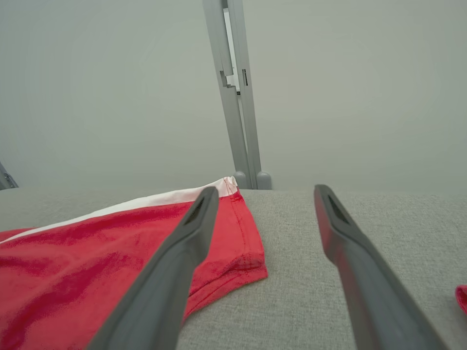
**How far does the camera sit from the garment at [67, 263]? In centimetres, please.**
Around 22.2 centimetres.

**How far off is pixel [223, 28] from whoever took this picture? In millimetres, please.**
Around 507 millimetres.

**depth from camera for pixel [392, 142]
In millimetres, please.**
Around 507 millimetres.

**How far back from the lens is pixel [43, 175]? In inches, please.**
Around 37.5 inches.

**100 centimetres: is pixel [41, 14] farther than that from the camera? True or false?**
False.

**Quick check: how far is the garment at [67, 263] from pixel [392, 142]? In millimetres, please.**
Around 597 millimetres.

